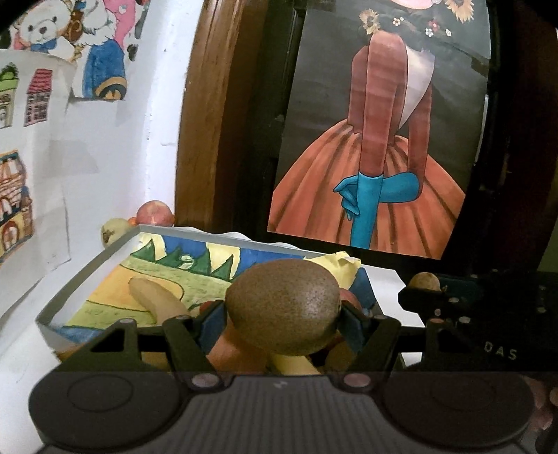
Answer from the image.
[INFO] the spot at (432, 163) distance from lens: 615mm
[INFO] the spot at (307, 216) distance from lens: 695mm
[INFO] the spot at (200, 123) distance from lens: 396mm
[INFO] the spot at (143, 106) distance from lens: 355mm
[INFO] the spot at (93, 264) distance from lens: 257mm
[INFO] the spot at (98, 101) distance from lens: 243mm
